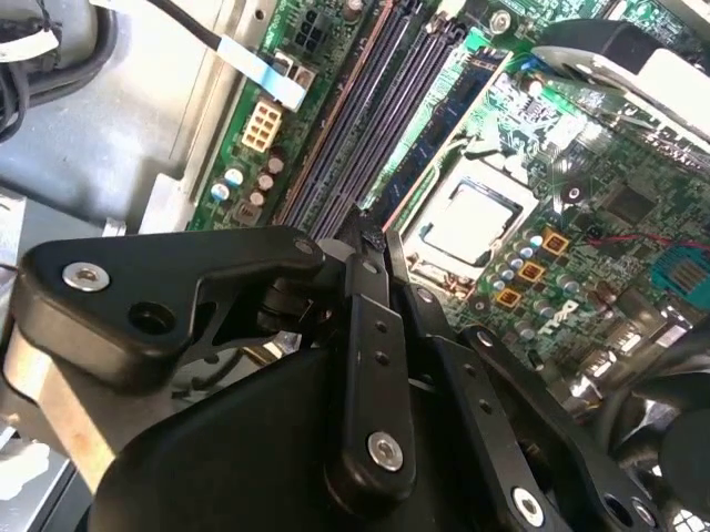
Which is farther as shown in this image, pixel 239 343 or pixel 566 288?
pixel 566 288

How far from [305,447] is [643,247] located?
0.228 m

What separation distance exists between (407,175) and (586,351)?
176mm

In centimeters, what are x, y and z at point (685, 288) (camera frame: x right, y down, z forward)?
(16.4, 1.2, 21.5)

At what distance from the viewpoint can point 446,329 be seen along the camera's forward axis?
116mm

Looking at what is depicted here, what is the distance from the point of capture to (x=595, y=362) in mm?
261

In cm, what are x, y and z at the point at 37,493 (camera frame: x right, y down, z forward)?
(-11.4, 8.2, 15.6)

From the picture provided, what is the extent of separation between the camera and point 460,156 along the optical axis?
0.643 feet

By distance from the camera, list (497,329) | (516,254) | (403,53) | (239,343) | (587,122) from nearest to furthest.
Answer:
1. (239,343)
2. (403,53)
3. (587,122)
4. (516,254)
5. (497,329)

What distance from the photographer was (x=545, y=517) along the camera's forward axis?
0.064 meters

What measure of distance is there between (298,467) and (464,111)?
131 millimetres

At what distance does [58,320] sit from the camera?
63mm

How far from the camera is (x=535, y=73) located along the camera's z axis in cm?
17.3

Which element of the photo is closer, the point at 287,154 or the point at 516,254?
the point at 287,154

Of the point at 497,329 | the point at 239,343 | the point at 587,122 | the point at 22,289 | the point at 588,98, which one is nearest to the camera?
the point at 22,289

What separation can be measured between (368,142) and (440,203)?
0.150 ft

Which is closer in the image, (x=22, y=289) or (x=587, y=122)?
(x=22, y=289)

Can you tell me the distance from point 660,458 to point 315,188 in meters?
0.184

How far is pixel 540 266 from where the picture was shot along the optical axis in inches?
8.77

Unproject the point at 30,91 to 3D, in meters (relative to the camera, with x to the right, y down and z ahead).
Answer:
(-0.133, -0.072, 0.179)

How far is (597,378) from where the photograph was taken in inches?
10.31

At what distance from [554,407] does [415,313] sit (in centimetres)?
4.0

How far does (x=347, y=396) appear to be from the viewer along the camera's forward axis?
0.231 ft
